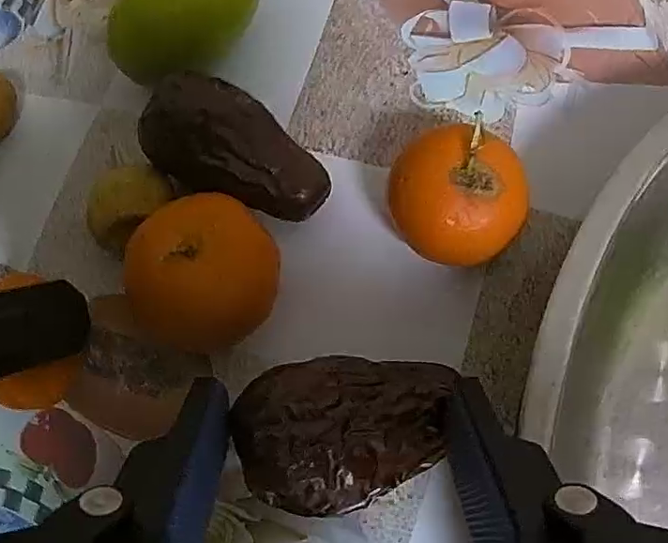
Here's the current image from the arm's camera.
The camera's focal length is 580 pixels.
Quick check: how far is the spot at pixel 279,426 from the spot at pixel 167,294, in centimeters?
roughly 3.9 cm
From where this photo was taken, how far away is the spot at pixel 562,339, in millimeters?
About 115 mm from the camera.
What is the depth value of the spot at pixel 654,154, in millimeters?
It's about 124 mm away.
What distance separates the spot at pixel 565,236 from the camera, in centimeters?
Maybe 15.4 cm.
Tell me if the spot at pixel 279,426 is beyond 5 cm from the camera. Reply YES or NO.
YES
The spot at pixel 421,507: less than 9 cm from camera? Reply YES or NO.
NO
